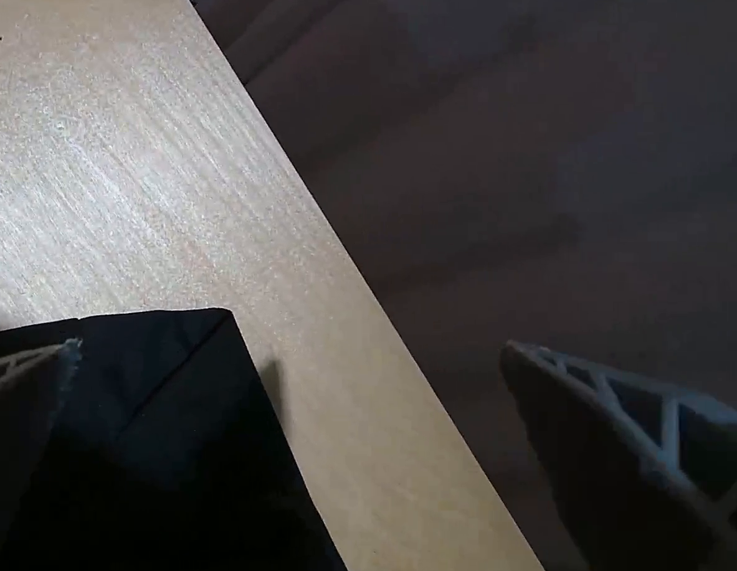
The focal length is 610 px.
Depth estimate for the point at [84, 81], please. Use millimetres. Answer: 206 mm.
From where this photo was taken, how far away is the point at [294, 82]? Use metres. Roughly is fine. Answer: 0.97 m.
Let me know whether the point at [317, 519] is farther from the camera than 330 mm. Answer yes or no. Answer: No.
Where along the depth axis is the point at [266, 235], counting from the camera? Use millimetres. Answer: 246 mm.
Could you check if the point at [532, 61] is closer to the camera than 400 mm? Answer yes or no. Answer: No.
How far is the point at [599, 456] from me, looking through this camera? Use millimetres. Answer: 88 mm.
